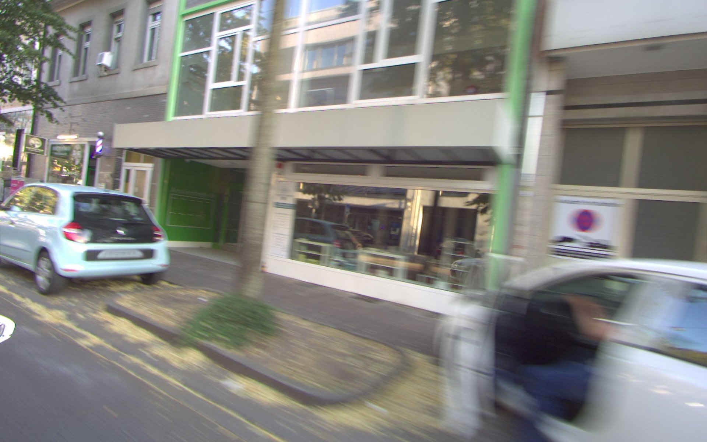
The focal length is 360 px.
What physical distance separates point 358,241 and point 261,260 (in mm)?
11581

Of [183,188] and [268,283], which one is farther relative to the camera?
[183,188]

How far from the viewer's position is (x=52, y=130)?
14.9 metres

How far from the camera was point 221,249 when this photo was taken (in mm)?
12195

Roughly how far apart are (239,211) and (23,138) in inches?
500

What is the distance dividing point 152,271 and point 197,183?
20.4ft

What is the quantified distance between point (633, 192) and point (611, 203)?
35cm

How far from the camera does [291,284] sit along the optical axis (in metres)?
7.63

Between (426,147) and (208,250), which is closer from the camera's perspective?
(426,147)

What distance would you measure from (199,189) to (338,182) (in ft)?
20.1

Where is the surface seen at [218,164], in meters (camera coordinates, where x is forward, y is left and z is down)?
(11.48, 4.31, -2.01)

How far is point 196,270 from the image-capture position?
7.89 meters

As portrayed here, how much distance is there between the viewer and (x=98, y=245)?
5304 millimetres

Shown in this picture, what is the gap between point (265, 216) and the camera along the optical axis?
14.1 feet

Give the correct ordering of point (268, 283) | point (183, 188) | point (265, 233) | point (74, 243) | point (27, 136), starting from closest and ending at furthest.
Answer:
point (265, 233), point (74, 243), point (268, 283), point (183, 188), point (27, 136)

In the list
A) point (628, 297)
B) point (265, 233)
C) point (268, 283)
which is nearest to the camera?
point (628, 297)

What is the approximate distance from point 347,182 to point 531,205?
11.4 feet

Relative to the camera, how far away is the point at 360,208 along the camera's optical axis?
49.6ft

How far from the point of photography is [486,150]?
5.11 m

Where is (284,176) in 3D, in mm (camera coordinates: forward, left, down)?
(8442, 1641, -1203)

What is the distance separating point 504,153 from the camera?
17.0ft

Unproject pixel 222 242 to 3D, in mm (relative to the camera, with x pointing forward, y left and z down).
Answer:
(12095, 4420, 359)

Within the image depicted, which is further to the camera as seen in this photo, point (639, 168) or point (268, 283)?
point (268, 283)
